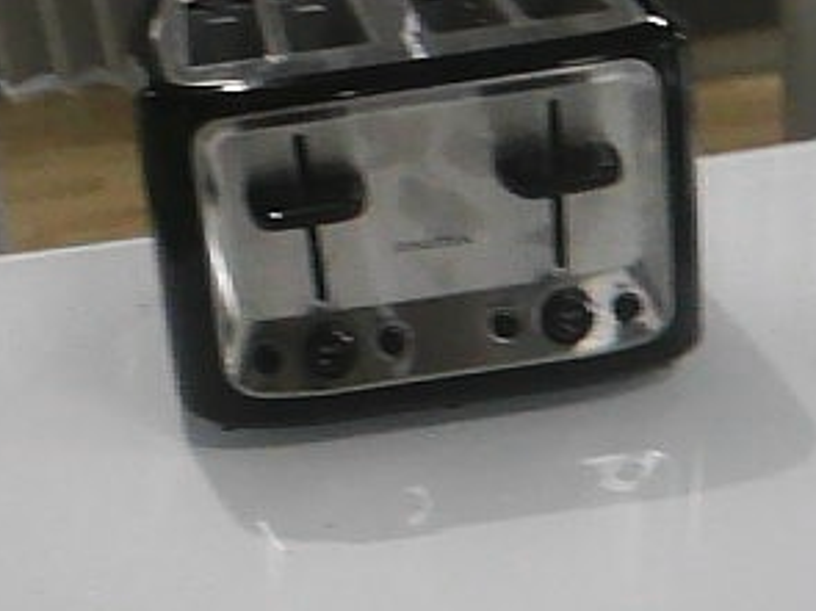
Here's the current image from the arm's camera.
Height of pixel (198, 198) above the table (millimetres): 128
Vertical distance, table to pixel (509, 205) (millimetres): 104
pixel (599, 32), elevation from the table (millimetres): 175
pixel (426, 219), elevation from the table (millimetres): 103
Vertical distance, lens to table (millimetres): 331
